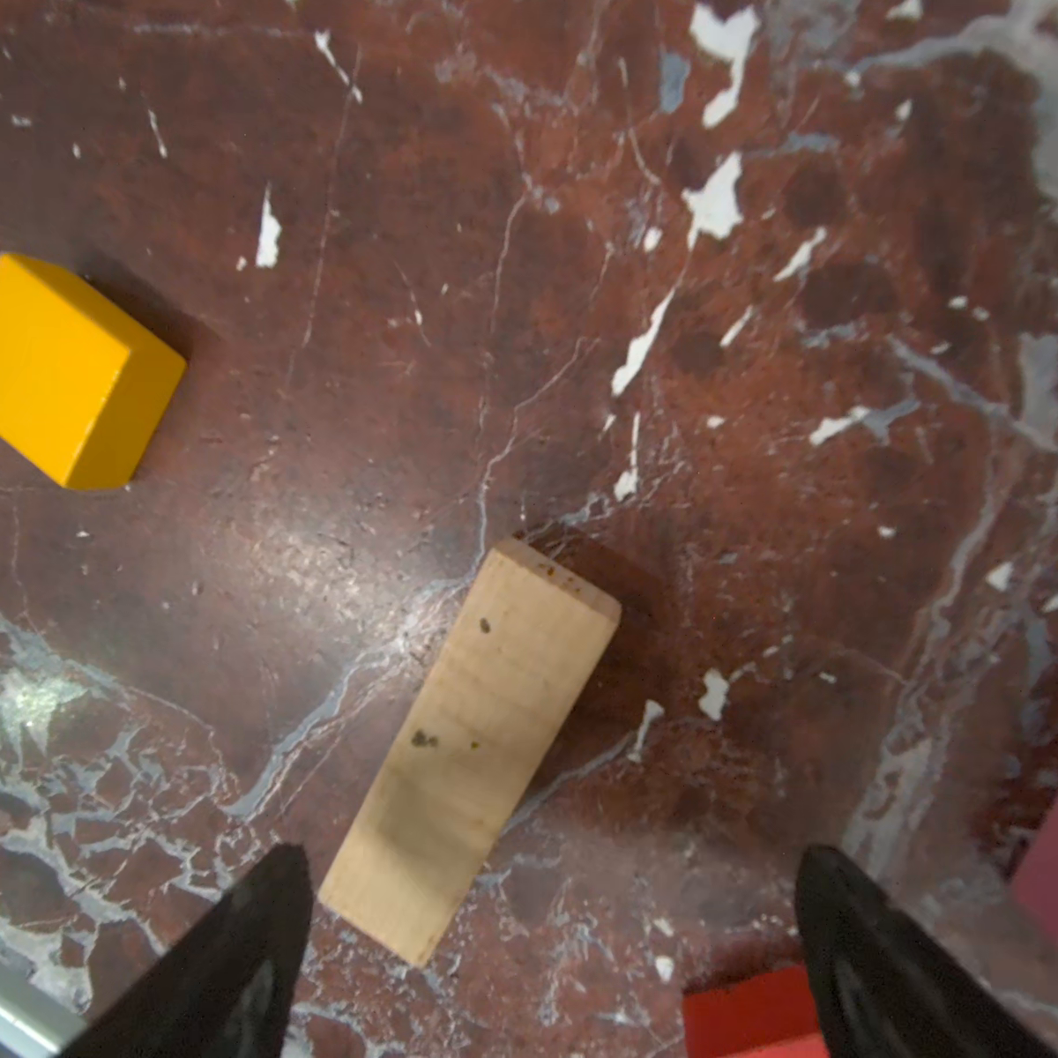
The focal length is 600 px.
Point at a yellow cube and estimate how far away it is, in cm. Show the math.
Location: (65, 376)
Edge pixels: (8, 441), (113, 303)
Apparent size = sqrt((113 - 8)^2 + (441 - 303)^2) = 173 px
Real size: about 3.1 cm
Depth = focal length * real size / apparent size = 600 * 3.1 / 173 = 10.8 cm
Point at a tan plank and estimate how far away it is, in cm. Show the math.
Location: (535, 622)
Edge pixels: (406, 719), (526, 786)
Apparent size = sqrt((526 - 406)^2 + (786 - 719)^2) = 137 px
Real size: about 2.4 cm
Depth = focal length * real size / apparent size = 600 * 2.4 / 137 = 10.5 cm
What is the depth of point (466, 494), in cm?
11.6
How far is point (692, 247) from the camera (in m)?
0.104
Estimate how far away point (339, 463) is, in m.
0.119
